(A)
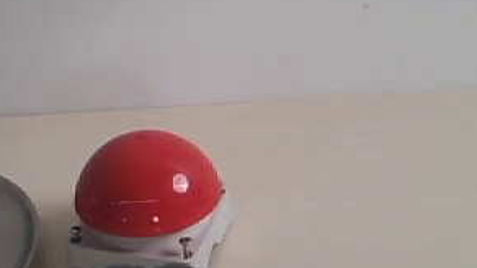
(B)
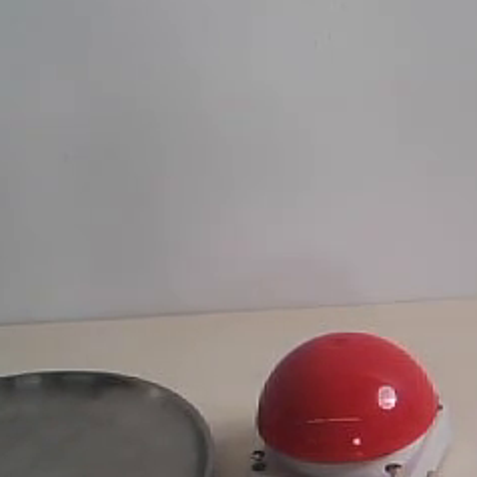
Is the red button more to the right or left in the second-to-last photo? left
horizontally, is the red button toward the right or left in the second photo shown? right
